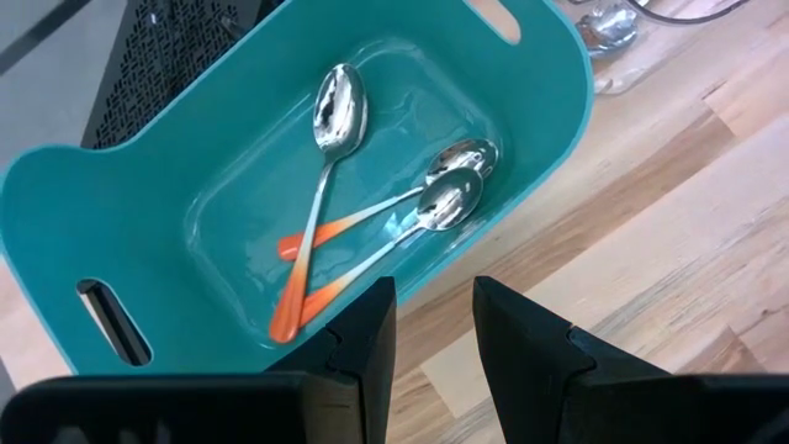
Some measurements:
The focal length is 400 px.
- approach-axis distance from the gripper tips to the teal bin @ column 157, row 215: 6.8 inches
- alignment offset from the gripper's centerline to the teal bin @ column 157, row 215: Left: 7.2 inches and down: 1.3 inches
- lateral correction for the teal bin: Left: 7.2 inches
